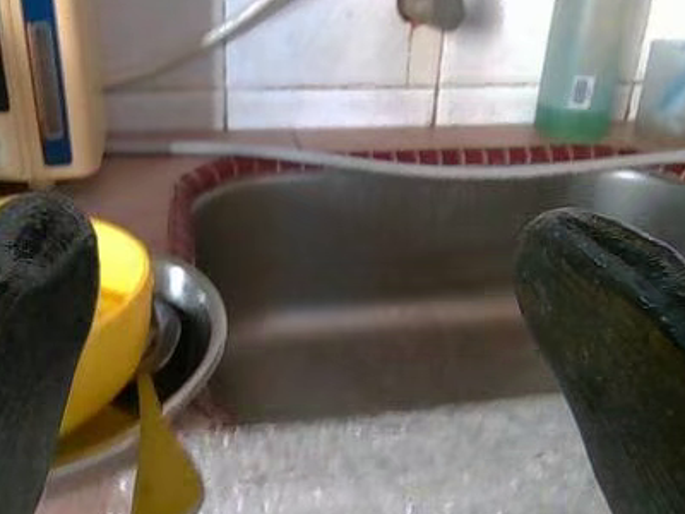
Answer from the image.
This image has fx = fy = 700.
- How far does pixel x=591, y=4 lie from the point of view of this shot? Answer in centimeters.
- Approximately 55.6 cm
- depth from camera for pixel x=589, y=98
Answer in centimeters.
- Approximately 58.7 cm
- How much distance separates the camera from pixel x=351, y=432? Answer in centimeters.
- Approximately 22.4 cm
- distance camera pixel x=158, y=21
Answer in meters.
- Approximately 0.535 m
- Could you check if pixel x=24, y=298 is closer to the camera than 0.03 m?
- No
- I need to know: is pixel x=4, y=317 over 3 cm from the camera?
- Yes
